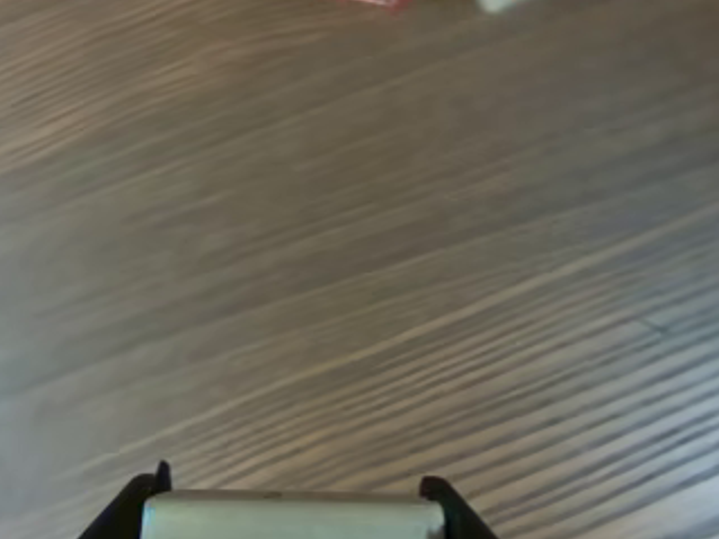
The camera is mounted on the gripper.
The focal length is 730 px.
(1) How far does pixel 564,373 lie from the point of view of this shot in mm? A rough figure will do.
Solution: 304 mm
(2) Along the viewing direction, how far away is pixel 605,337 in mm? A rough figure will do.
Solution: 305 mm
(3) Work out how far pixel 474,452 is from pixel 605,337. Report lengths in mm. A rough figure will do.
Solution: 70 mm
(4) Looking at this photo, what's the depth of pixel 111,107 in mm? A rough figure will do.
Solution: 273 mm
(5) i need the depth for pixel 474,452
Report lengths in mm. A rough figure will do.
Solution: 304 mm
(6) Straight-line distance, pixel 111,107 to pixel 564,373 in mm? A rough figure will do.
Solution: 208 mm
